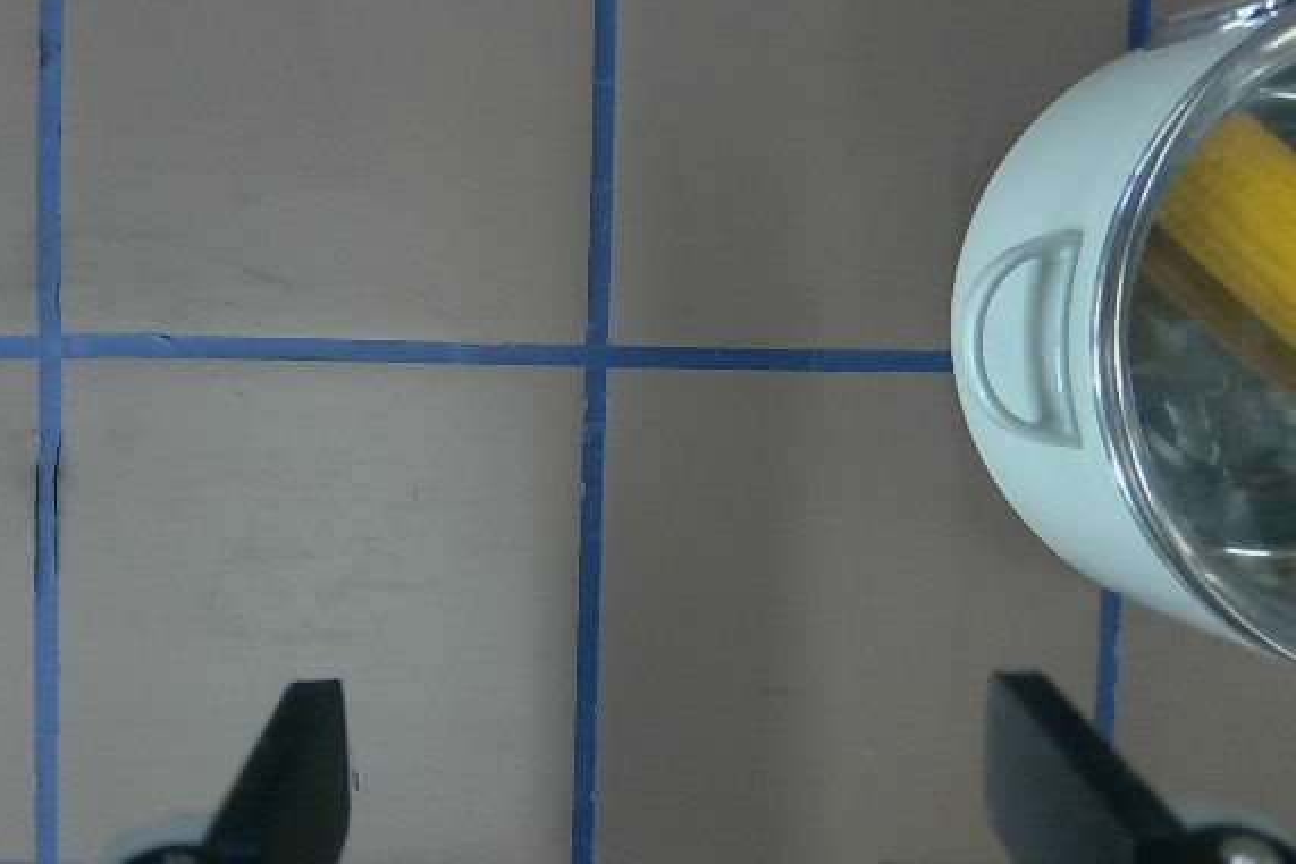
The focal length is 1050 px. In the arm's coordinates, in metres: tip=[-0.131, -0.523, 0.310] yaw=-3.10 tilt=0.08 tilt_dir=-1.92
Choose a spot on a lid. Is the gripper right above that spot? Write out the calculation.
Lid: pixel (1197, 268)
Going straight down, the gripper lands at: (582, 432)
Offset right in the picture ≈ 0.241 m
Offset up in the picture ≈ 0.071 m
Picture right, in the arm's axes = (cos(yaw), sin(yaw)) = (cos(-3.10), sin(-3.10)) = (-0.999, -0.042)
Picture up, in the arm's axes = (-sin(yaw), cos(yaw)) = (0.042, -0.999)
Move = offset right × picture right + offset up × picture up = 0.241 × (-0.999, -0.042) + 0.071 × (0.042, -0.999) = (-0.238, -0.081) m
New position = tip + move = (-0.131, -0.523) + (-0.238, -0.081) = (-0.369, -0.604) m
Length of the move = √((-0.238)² + (-0.081)²) = 0.251 m
Lined up (within 0.02 m)? 0.251 ≥ 0.02, so no
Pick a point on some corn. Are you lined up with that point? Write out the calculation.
Corn: pixel (1229, 212)
Going straight down, the gripper lands at: (582, 432)
Offset right in the picture ≈ 0.234 m
Offset up in the picture ≈ 0.091 m
Picture right, in the arm's axes = (cos(yaw), sin(yaw)) = (cos(-3.10), sin(-3.10)) = (-0.999, -0.042)
Picture up, in the arm's axes = (-sin(yaw), cos(yaw)) = (0.042, -0.999)
Move = offset right × picture right + offset up × picture up = 0.234 × (-0.999, -0.042) + 0.091 × (0.042, -0.999) = (-0.230, -0.101) m
New position = tip + move = (-0.131, -0.523) + (-0.230, -0.101) = (-0.361, -0.624) m
Length of the move = √((-0.230)² + (-0.101)²) = 0.251 m
Lined up (within 0.02 m)? 0.251 ≥ 0.02, so no
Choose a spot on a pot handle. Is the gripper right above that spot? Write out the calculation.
Pot handle: pixel (1056, 250)
Going straight down, the gripper lands at: (582, 432)
Offset right in the picture ≈ 0.158 m
Offset up in the picture ≈ 0.076 m
Picture right, in the arm's axes = (cos(yaw), sin(yaw)) = (cos(-3.10), sin(-3.10)) = (-0.999, -0.042)
Picture up, in the arm's axes = (-sin(yaw), cos(yaw)) = (0.042, -0.999)
Move = offset right × picture right + offset up × picture up = 0.158 × (-0.999, -0.042) + 0.076 × (0.042, -0.999) = (-0.155, -0.083) m
New position = tip + move = (-0.131, -0.523) + (-0.155, -0.083) = (-0.286, -0.606) m
Length of the move = √((-0.155)² + (-0.083)²) = 0.176 m
Lined up (within 0.02 m)? 0.176 ≥ 0.02, so no
